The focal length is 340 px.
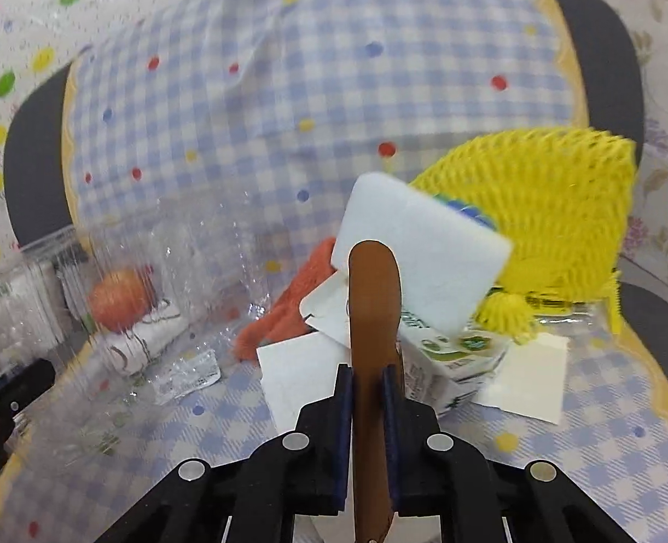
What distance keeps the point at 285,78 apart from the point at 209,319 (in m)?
0.249

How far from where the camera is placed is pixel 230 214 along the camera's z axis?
310 millimetres

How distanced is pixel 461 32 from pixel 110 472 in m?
0.463

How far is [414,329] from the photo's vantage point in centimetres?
20.0

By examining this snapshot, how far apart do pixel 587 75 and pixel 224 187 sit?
0.379 meters

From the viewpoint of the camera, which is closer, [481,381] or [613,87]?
[481,381]

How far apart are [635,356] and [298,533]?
0.275 m

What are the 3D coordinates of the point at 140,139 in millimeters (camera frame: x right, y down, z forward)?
(-194, -133, 278)

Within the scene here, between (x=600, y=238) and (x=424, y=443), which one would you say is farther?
(x=600, y=238)

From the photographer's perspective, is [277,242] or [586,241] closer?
[586,241]

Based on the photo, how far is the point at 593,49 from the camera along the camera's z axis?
21.4cm

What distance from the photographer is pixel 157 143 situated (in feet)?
0.907

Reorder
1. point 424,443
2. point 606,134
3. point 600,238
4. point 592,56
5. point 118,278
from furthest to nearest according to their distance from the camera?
1. point 118,278
2. point 592,56
3. point 600,238
4. point 606,134
5. point 424,443

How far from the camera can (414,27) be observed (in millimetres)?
244

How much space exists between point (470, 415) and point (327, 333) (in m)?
0.118

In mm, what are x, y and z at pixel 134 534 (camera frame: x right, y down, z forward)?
(-39, 48, 40)

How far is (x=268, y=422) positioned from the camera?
0.658 feet

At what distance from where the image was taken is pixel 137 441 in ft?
0.634

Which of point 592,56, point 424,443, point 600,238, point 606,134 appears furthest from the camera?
point 592,56

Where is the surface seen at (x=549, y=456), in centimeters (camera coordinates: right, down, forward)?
(12.5, 10.8, 14.7)

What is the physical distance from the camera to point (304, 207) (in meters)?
0.314

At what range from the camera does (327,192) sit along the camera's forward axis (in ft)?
1.006

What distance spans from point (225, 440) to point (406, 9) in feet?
1.253
